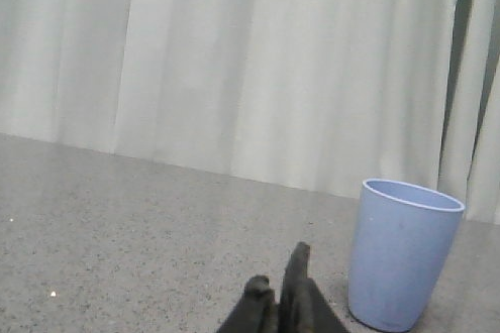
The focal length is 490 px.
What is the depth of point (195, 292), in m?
0.39
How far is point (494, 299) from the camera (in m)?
0.50
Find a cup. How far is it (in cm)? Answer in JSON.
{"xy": [408, 222], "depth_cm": 34.8}
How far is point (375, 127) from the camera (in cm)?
78.4
